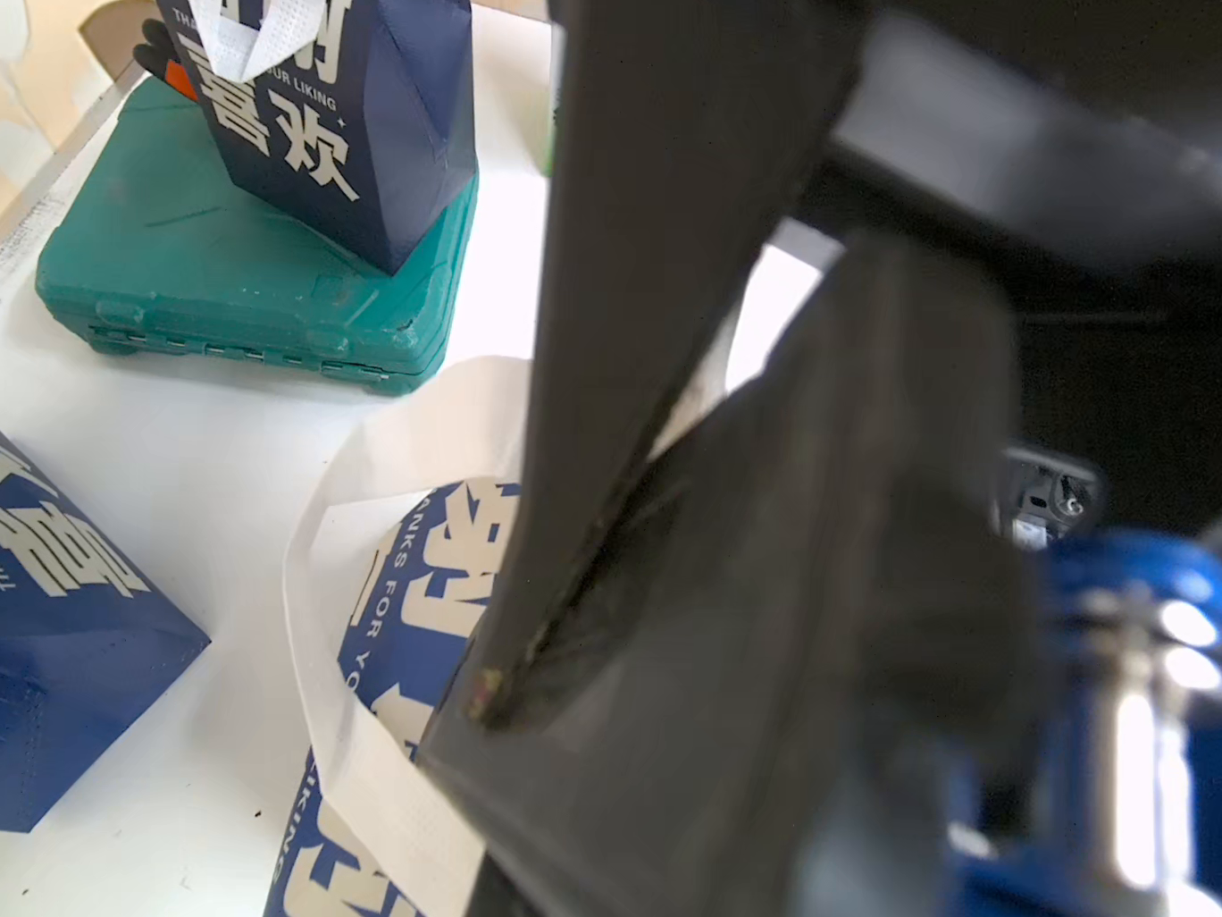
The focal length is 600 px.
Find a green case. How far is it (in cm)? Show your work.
Position in the image: (171, 266)
Endpoints: (76, 199), (450, 315)
Size in pixels = √((450 - 76)² + (315 - 199)²) = 392 px
Actual size ≈ 24.1 cm
Distance from the camera = focal length × actual size / size in pixels = 600 × 24.1 / 392 = 36.9 cm
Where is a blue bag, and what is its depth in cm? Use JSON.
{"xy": [345, 136], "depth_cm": 28.5}
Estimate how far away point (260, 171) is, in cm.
34.5
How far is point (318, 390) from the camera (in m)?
0.395
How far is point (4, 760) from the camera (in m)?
0.260
